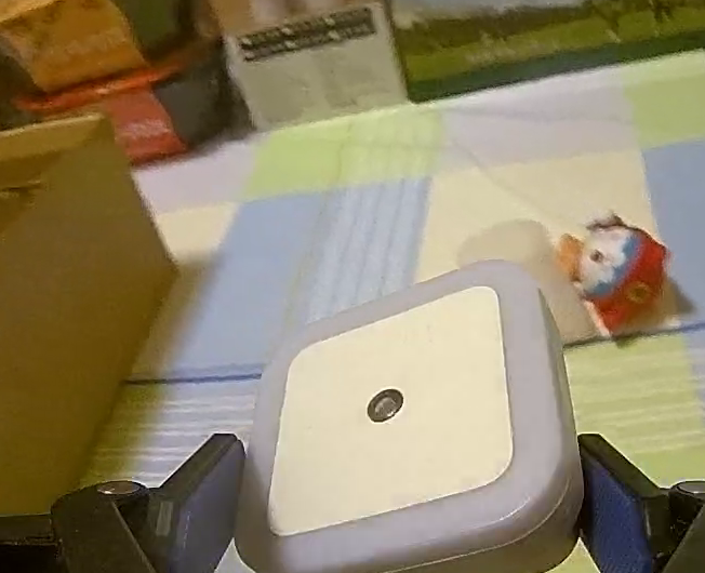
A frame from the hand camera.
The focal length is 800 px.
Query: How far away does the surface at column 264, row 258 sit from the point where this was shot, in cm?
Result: Approximately 53 cm
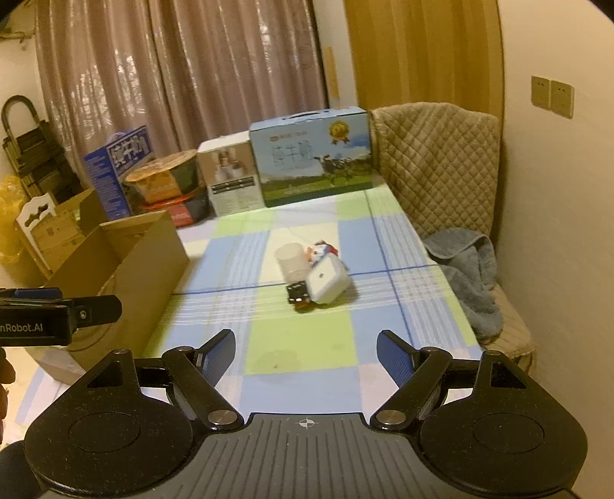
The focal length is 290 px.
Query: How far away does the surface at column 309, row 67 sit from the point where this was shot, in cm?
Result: Approximately 128 cm
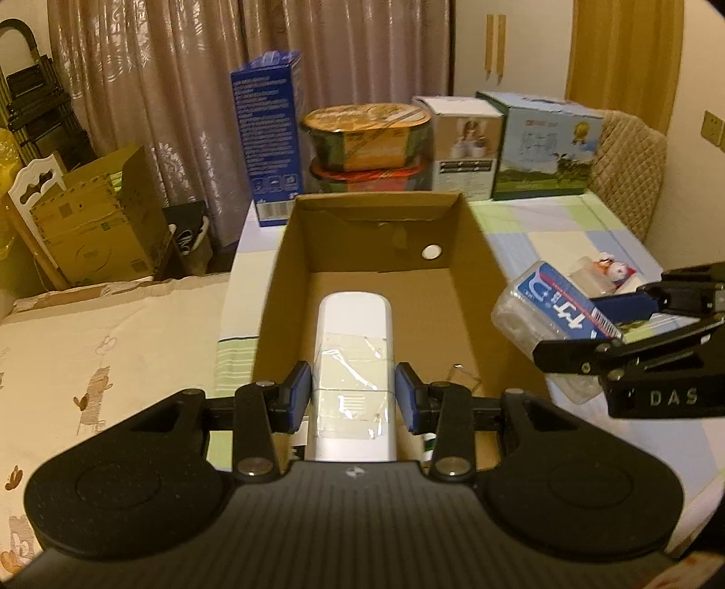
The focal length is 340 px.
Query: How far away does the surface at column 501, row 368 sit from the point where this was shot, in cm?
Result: Approximately 30 cm
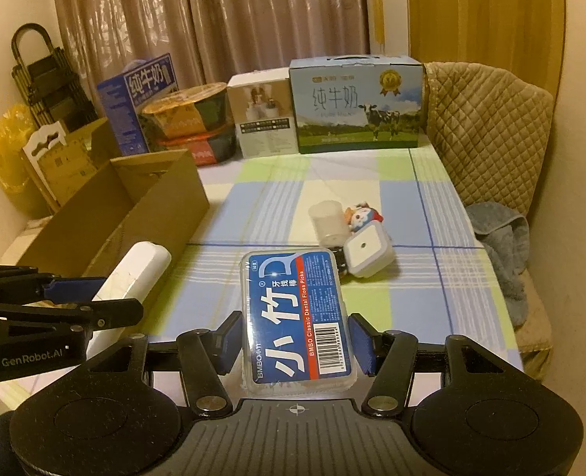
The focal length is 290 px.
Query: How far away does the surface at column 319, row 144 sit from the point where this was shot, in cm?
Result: Approximately 62 cm
